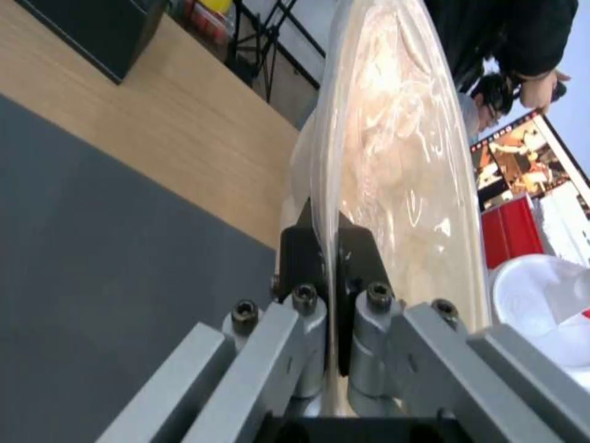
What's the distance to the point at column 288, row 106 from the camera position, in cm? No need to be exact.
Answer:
around 248 cm
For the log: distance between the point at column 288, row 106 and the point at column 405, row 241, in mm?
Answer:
around 2419 mm
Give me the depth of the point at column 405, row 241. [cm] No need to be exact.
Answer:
around 18 cm
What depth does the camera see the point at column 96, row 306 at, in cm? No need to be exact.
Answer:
around 27 cm
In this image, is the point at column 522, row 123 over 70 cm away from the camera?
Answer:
yep
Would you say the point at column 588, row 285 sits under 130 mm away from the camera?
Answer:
nope
